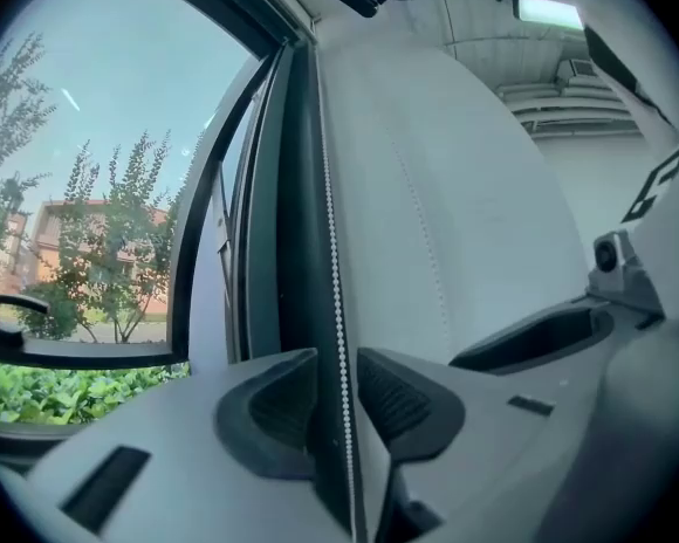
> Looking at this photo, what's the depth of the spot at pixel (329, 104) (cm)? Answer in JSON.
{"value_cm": 22.6}
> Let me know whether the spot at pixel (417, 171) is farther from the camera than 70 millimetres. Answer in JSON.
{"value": true}
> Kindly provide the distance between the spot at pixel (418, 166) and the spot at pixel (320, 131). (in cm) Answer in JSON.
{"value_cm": 14.8}
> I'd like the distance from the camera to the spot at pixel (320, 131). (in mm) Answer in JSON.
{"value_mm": 204}
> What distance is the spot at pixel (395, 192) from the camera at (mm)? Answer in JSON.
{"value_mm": 162}
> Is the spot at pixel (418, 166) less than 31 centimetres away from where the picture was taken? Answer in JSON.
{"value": true}
